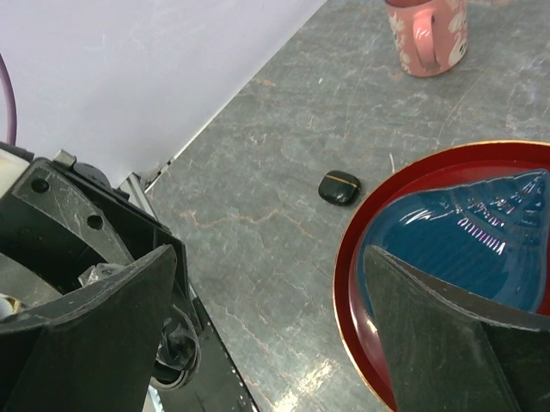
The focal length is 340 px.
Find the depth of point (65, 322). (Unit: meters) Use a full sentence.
From the viewpoint of this photo, point (65, 322) is 0.071 m away.

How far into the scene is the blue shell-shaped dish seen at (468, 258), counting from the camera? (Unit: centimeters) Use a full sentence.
The z-distance from the camera to the blue shell-shaped dish seen at (468, 258) is 32.1 cm.

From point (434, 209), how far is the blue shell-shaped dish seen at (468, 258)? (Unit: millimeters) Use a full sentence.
The blue shell-shaped dish seen at (468, 258) lies at a distance from point (434, 209) of about 59 mm.

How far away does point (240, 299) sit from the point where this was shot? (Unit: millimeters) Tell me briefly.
Looking through the camera, point (240, 299) is about 459 mm away.

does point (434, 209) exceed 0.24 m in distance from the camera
Yes.

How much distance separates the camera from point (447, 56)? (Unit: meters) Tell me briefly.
Along the camera's viewing axis, point (447, 56) is 0.423 m out.

